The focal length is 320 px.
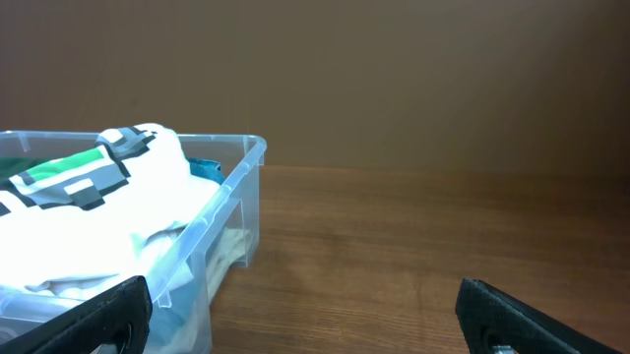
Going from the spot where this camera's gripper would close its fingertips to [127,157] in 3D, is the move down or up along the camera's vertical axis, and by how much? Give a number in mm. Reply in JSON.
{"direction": "up", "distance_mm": 52}

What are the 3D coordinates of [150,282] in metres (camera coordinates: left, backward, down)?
(0.086, -0.169, 0.057)

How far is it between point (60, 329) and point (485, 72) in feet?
1.976

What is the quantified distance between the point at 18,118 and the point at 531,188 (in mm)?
1030

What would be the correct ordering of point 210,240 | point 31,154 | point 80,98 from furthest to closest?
point 80,98, point 31,154, point 210,240

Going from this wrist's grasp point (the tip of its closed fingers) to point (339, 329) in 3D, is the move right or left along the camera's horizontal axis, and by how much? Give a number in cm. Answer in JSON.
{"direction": "right", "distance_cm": 2.6}

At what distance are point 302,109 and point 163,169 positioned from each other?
33.6 centimetres

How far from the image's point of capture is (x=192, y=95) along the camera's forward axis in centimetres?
60.8

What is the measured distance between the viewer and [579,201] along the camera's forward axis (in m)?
0.498

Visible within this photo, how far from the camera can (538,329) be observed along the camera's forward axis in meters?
0.064

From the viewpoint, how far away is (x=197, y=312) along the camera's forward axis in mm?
252

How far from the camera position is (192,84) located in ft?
1.960

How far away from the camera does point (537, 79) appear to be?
0.515 meters

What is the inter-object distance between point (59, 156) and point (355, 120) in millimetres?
462

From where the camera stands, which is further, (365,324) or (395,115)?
(395,115)

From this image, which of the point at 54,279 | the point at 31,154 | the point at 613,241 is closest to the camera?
the point at 54,279

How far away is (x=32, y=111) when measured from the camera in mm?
672

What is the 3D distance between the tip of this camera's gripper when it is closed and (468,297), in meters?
0.045

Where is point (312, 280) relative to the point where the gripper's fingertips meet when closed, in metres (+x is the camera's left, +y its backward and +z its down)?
(-0.001, -0.261, 0.082)

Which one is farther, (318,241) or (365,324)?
(318,241)

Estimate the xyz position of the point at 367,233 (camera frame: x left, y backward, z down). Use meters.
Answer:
(-0.076, -0.434, 0.079)

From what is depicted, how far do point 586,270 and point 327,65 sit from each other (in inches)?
17.91

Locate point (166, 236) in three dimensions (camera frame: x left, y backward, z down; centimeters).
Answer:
(11.4, -25.0, 4.8)

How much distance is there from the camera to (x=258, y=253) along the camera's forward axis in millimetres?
402

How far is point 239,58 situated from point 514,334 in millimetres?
575

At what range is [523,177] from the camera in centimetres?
57.7

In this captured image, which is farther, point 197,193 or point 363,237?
point 363,237
